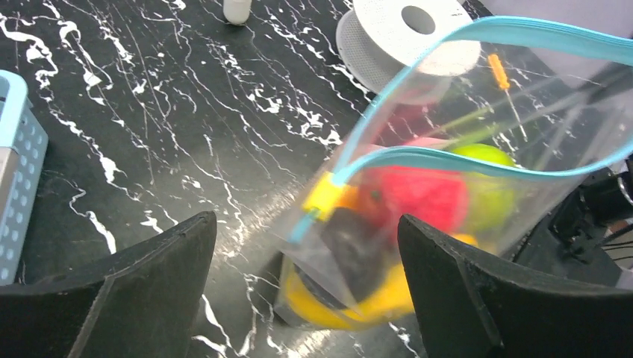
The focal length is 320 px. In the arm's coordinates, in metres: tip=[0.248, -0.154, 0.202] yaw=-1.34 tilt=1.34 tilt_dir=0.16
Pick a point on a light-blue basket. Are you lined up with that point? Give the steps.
Light-blue basket: at (27, 142)
Going straight down, the gripper lands at: (252, 281)
Error right in the image ≈ -0.201 m
Error up in the image ≈ 0.096 m
Image right, in the arm's axes = (cos(yaw), sin(yaw)) = (cos(-1.34), sin(-1.34)) = (0.229, -0.973)
Image up, in the arm's axes = (-sin(yaw), cos(yaw)) = (0.973, 0.229)
Move = error right × image right + error up × image up = -0.201 × (0.229, -0.973) + 0.096 × (0.973, 0.229) = (0.047, 0.218) m
Goal = tip + move = (0.248, -0.154) + (0.047, 0.218) = (0.295, 0.064) m
Distance to move = √(0.047² + 0.218²) = 0.223 m
Lined up (within 0.02 m)? 0.223 ≥ 0.02, so no
